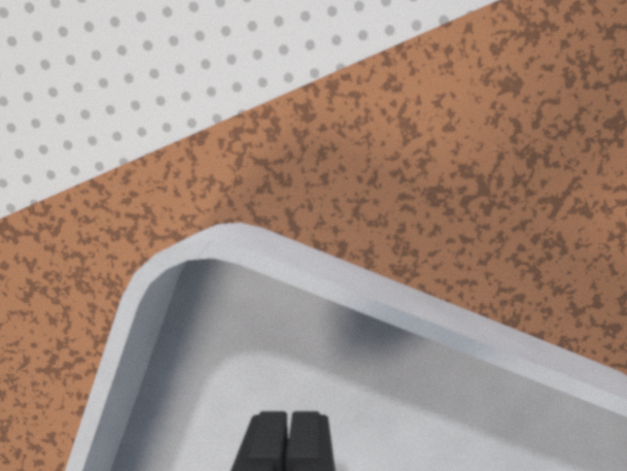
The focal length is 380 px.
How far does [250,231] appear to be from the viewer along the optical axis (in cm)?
12.2

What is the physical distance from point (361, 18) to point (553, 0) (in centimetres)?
5.9

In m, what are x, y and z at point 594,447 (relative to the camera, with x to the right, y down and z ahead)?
(0.105, 0.079, 0.140)

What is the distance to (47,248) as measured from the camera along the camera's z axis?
135 millimetres

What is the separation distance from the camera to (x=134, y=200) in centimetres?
13.2

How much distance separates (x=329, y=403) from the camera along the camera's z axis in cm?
13.9

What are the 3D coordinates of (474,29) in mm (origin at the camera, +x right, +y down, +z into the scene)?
(50, -65, 119)

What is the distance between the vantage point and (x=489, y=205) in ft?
0.422

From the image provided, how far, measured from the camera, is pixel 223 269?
0.132m

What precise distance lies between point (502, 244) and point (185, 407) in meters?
0.128

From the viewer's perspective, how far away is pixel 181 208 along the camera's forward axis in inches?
5.18

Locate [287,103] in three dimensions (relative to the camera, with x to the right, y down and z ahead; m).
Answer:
(-0.008, -0.043, 0.125)

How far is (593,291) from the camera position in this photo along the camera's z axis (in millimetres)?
133

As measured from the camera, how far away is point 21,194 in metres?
0.133
